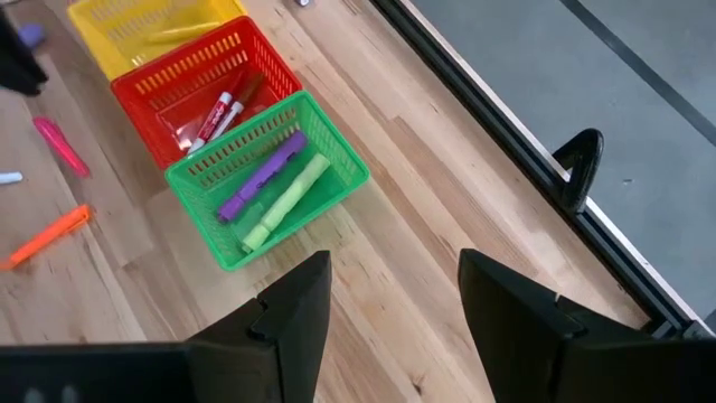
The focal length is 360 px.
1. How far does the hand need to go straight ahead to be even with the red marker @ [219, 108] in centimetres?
approx. 30.5cm
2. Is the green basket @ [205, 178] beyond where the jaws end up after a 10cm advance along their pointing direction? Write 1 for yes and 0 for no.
1
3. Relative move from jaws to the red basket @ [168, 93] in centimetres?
left: 22.1cm, then up: 2.8cm, then forward: 30.5cm
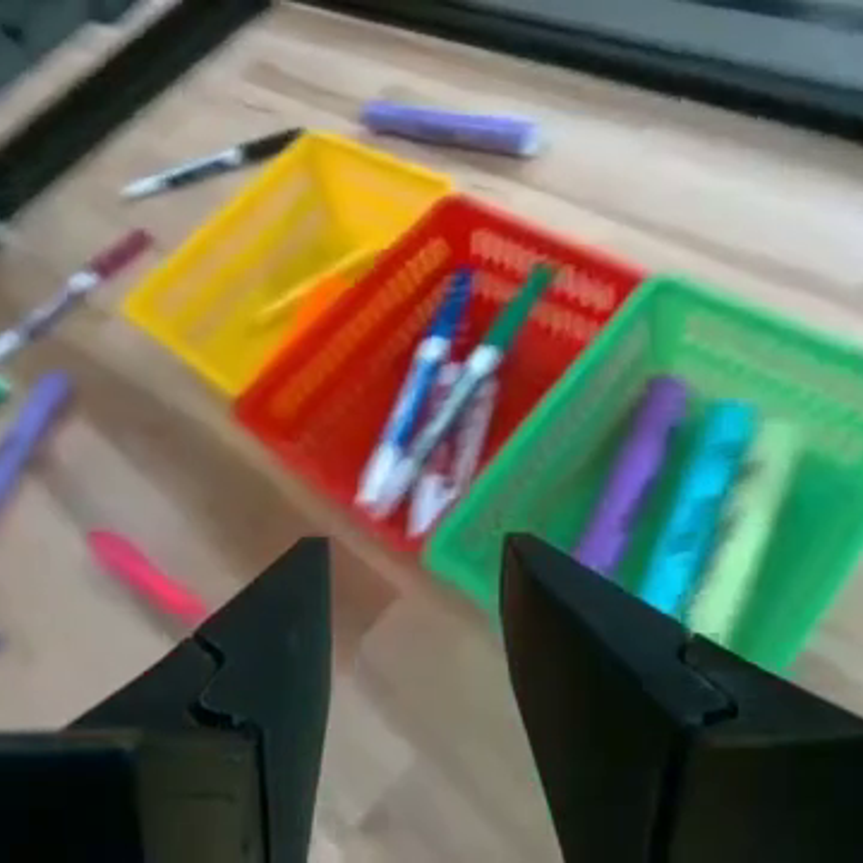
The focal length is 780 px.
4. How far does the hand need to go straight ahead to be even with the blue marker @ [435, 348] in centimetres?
approx. 25.9cm
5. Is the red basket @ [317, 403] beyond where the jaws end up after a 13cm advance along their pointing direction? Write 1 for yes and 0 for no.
1
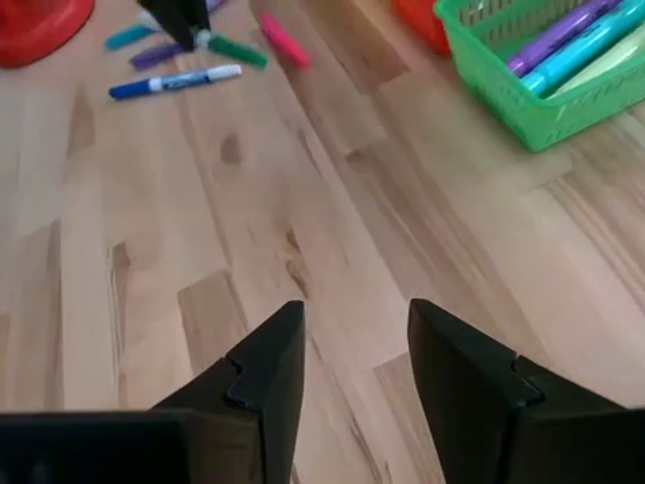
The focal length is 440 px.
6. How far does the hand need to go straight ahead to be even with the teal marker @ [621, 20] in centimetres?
approx. 21.1cm
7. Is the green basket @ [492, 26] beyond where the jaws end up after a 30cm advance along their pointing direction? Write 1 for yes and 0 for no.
0
